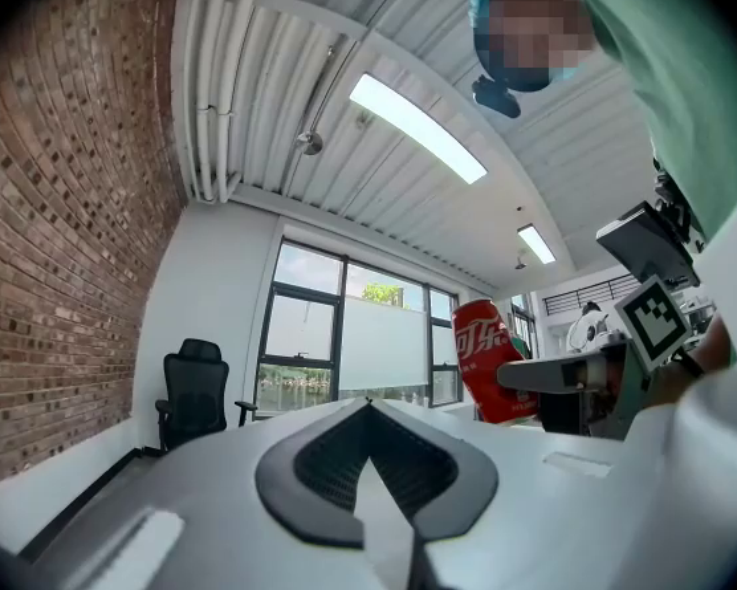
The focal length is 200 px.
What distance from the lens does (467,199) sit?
2.068m

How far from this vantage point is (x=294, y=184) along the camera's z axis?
2020 millimetres

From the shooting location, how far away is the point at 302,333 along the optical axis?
224.8 cm

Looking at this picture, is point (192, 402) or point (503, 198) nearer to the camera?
point (192, 402)

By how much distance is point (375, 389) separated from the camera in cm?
253.8

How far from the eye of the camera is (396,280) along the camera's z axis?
10.799ft

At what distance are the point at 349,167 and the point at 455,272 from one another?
2.647 metres

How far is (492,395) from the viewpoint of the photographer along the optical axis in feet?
0.621

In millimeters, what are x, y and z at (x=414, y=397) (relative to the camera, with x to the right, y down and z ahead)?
(705, 1558, 2803)

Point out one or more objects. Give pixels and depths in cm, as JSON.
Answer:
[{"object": "can", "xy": [484, 358], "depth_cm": 20.3}]

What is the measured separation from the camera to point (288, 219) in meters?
2.200

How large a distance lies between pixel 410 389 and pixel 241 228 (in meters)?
3.093

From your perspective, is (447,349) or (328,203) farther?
(447,349)

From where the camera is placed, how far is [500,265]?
11.053 ft

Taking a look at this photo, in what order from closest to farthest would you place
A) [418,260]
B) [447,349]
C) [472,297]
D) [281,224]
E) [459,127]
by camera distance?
[459,127] < [281,224] < [418,260] < [447,349] < [472,297]

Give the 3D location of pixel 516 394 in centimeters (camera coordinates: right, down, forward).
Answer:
(15.9, 10.5, 17.2)

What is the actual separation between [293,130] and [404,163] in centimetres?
106.2

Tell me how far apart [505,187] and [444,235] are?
106.6 centimetres
